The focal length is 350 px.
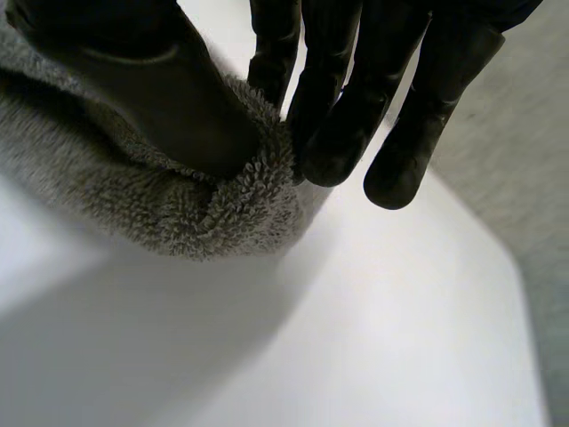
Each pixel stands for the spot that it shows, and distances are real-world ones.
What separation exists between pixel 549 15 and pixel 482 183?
0.822 feet

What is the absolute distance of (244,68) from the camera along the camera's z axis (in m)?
0.412

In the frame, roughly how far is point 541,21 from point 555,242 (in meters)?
0.335

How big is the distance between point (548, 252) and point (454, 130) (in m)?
0.253

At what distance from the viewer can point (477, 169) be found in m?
0.585

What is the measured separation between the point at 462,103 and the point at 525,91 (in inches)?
3.35

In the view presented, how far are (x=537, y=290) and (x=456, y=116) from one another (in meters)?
0.332

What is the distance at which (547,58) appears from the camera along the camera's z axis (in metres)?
0.497

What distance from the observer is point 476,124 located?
564 millimetres

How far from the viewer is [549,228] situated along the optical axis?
0.561m

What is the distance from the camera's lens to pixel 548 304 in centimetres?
59.7

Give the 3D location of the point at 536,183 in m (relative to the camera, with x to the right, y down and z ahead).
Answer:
(0.405, -0.043, 0.551)

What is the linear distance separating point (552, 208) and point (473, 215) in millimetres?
112

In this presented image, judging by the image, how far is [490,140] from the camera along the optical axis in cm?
56.2

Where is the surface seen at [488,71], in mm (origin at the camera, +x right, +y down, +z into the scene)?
(319, -214, 534)

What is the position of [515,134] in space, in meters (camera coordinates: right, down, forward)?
(0.367, -0.119, 0.544)

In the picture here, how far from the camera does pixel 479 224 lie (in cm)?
60.1

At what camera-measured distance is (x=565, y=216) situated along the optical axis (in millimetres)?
545
